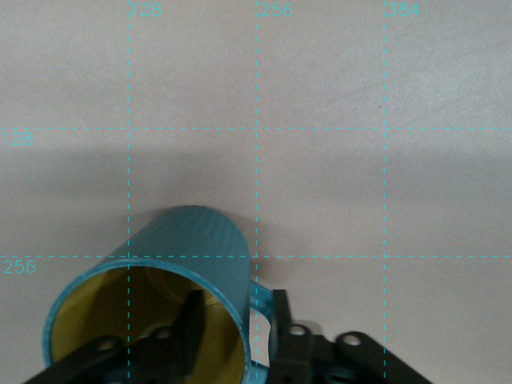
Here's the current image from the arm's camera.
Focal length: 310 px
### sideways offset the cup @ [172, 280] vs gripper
Left by 0.047 meters.

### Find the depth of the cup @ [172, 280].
0.209 meters.

